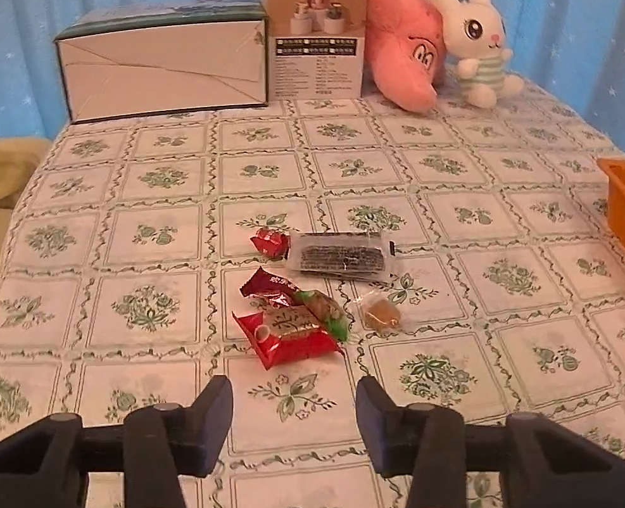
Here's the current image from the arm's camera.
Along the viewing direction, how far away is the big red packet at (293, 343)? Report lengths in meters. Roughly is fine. Looks like 0.30 meters.
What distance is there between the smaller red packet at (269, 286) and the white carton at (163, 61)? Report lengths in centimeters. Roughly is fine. Close to 37 centimeters.
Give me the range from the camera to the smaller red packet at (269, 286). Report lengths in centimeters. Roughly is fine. Around 35 centimeters.
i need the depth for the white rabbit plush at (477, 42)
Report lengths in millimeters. Maybe 596 millimeters.
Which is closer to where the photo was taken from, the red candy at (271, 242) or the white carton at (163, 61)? The red candy is closest.
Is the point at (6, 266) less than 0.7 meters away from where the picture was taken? Yes
